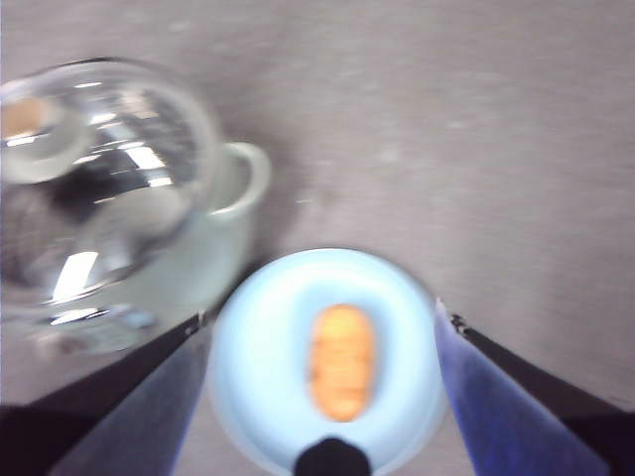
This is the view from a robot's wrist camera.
What's the actual width across the potato at pixel column 342, row 360, in inches?
=> Just about 2.0 inches.
How much does the potato at pixel column 342, row 360 measure along its longest side, in inches?
=> Approximately 3.5 inches.
Which one is closer to the lens, the plate at pixel column 259, row 368 or the lid at pixel column 90, row 189, in this image?
=> That would be the plate.
Please determine how far apart the lid at pixel column 90, row 189 and the potato at pixel column 342, row 360 are. Give it in inches.
=> Around 12.6 inches.
Looking at this photo, what's the depth of the potato at pixel column 342, row 360, in inches?
=> 13.6 inches from the camera.
